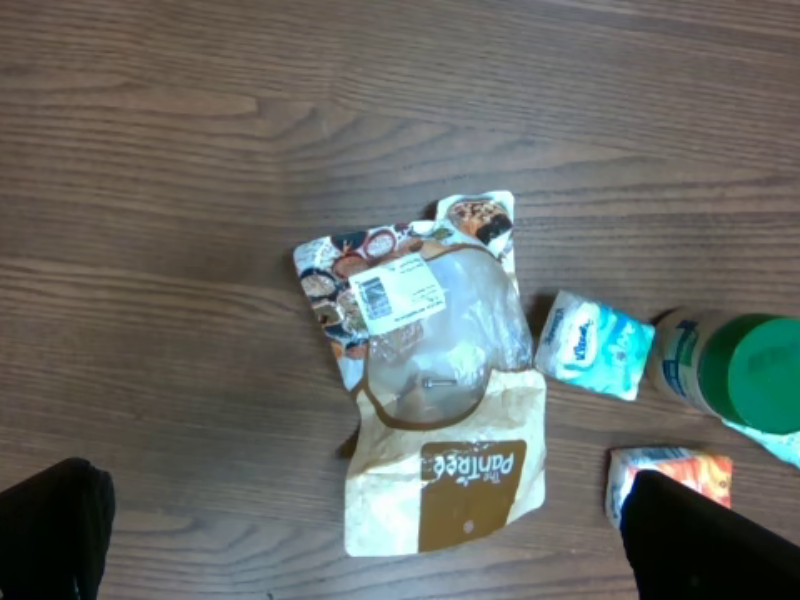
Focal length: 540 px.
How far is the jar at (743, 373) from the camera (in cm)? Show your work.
Actual size ≈ 6.2 cm
Opposite edges: (731, 420), (759, 313)
Apparent size = √((759 - 731)² + (420 - 313)²) = 111 px
Distance from the camera = focal length × actual size / apparent size = 540 × 6.2 / 111 = 30.2 cm
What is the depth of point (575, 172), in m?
0.368
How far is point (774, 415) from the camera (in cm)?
29.6
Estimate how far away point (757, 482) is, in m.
0.387
